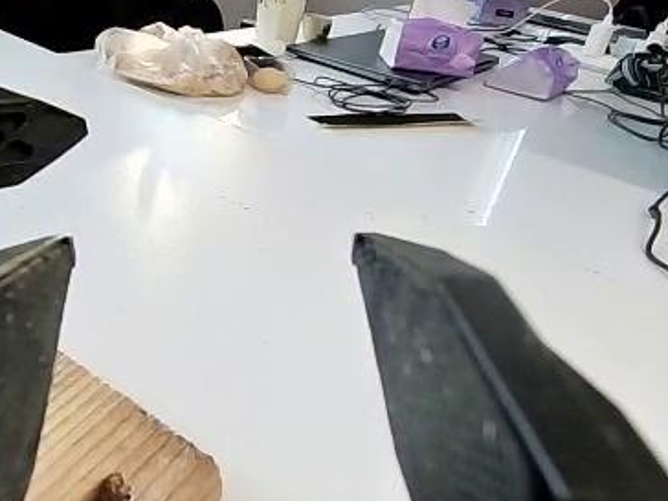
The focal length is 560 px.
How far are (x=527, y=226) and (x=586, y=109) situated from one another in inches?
16.69

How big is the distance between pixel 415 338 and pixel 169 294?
0.253 m

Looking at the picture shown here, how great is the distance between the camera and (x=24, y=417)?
0.077 m

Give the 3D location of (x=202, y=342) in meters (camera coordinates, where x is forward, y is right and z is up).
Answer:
(0.287, -0.069, -0.048)

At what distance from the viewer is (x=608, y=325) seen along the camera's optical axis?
381 mm

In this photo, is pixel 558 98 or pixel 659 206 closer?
pixel 659 206

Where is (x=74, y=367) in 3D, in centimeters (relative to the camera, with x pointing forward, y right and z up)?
(22.5, -11.0, -5.0)

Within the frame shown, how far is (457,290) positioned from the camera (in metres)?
0.077

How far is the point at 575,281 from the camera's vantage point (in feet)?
1.377

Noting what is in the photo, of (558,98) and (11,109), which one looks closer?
(11,109)

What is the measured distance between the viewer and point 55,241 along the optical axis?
0.090m

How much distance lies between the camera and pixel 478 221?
1.539ft

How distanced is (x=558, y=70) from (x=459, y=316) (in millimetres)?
890

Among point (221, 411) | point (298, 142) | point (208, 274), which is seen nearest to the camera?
point (221, 411)

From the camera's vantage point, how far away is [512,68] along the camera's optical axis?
83.9 cm

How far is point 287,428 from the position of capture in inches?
10.05

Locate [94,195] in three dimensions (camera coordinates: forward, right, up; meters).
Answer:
(0.383, -0.174, 0.040)

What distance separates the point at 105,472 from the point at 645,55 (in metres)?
1.017

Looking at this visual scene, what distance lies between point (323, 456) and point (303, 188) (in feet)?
0.828

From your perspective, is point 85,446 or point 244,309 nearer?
point 85,446

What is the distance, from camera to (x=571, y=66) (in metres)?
0.885

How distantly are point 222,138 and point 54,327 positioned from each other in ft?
1.469

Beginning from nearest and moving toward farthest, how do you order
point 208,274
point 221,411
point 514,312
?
point 514,312 → point 221,411 → point 208,274
